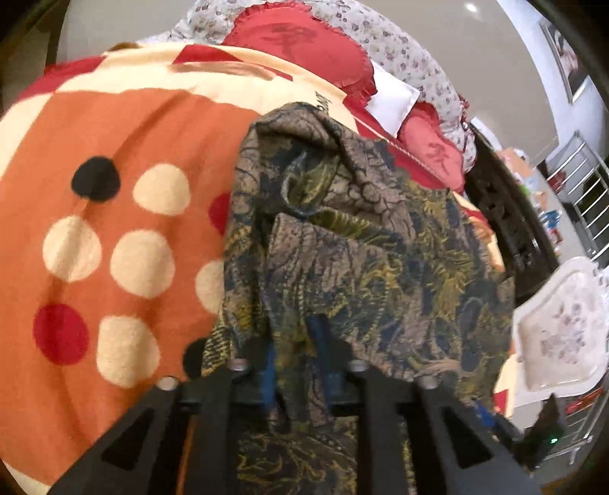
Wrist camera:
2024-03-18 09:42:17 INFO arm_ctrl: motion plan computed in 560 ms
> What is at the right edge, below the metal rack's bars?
A white tray with a floral design
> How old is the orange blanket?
I can't tell its age from the photo.
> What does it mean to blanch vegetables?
Boil briefly, then cool in ice water
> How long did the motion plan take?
560 ms
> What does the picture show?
A dark patterned piece of clothing or cloth lies on a bed with an orange polka-dot blanket and red pillows, with a black gripper in the foreground.
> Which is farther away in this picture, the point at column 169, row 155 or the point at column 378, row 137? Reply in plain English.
In this photo, of the point at column 169, row 155 and the point at column 378, row 137, the more distant one is the point at column 378, row 137.
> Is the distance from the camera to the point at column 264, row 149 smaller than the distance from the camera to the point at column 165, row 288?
no
